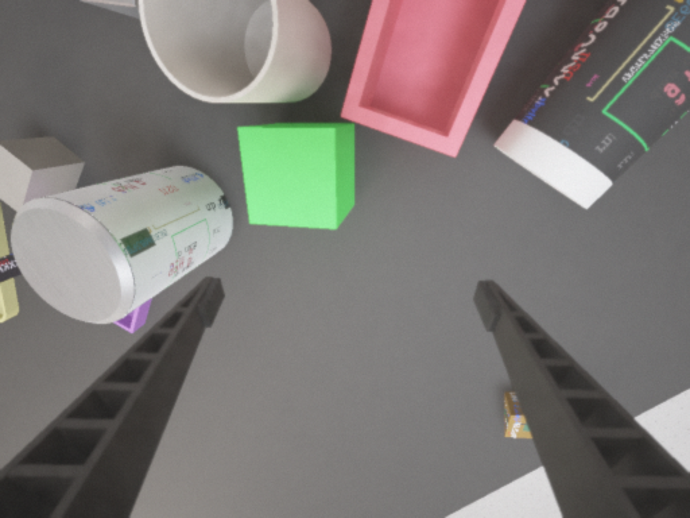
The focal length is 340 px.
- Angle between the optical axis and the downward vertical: 27°
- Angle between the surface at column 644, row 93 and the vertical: 90°
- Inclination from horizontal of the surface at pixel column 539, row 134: 44°
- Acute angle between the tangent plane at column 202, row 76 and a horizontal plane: 89°
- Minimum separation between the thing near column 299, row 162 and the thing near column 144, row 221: 4.3 cm
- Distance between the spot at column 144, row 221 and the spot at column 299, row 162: 9.2 cm
